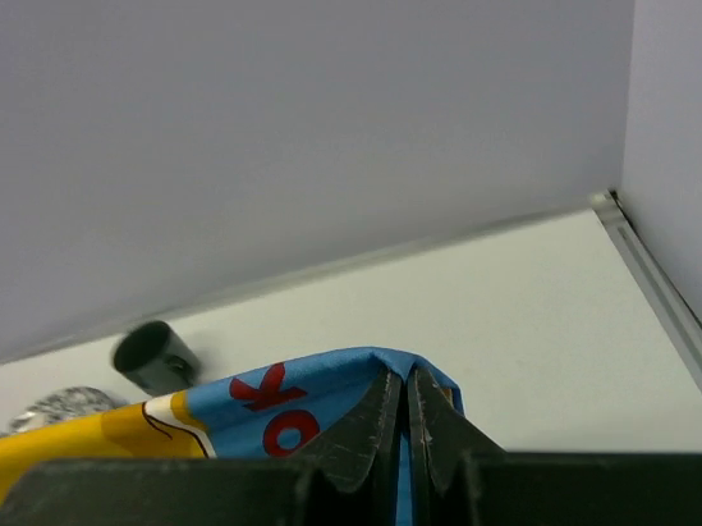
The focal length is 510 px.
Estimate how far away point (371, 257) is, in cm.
82.6
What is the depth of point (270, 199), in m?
0.738
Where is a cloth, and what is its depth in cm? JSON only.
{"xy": [264, 412], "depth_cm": 15.5}
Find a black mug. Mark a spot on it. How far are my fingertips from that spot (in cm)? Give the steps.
Where the fingertips would meet: pixel (403, 376), depth ~ 14.9 cm
Black mug: pixel (150, 357), depth ~ 72.2 cm
Forward = object depth - fingertip depth = 72.2 - 14.9 = 57.3 cm
Right of the fingertips ~ -36.5 cm
Down from the fingertips ~ 5.5 cm
Total distance = sqrt(forward**2 + right**2 + down**2) = sqrt(57.3**2 + (-36.5)**2 + 5.5**2) = 68.2 cm
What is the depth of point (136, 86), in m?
0.595
